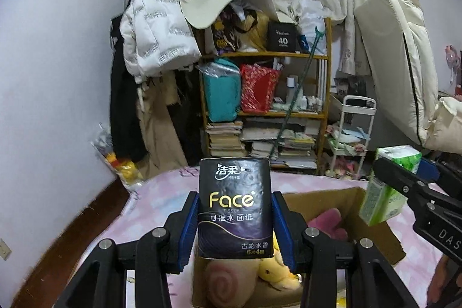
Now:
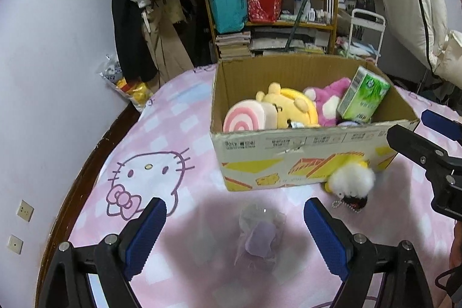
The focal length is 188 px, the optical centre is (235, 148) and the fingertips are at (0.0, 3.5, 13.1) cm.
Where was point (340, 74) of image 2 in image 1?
[329, 205]
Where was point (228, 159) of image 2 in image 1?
out of view
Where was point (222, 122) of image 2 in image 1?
[204, 271]
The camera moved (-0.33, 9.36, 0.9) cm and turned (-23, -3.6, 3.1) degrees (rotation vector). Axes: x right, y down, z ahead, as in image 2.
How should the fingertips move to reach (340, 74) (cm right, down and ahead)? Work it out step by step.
Match in image 1: (329, 205)
Lens distortion: too large to triangulate
Depth by eye ≈ 24.7 cm
Right of the camera ≈ 16.6 cm
Down from the camera ≈ -11.7 cm
From the fingertips = (right, down, depth) - fingertips = (16.6, -11.7, 24.7) - (0.0, 3.5, 13.1) = (16.6, -15.2, 11.6) cm
Would the fingertips close on that exact spot? no
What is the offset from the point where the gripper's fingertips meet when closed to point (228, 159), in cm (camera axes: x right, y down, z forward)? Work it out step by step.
Match in image 1: out of view, so can't triangulate
Depth by eye ≈ 17.7 cm
Right of the camera = (x - centre x) · depth / focal length = (228 - 235) · 17.7 / 188 = -0.7 cm
Down from the camera = (y - centre y) · depth / focal length = (159 - 148) · 17.7 / 188 = 1.0 cm
From the fingertips = (right, down, depth) - fingertips = (-0.7, 1.0, 17.7) - (0.0, 3.5, 13.1) = (-0.7, -2.5, 4.6) cm
Would the fingertips close on that exact spot? no
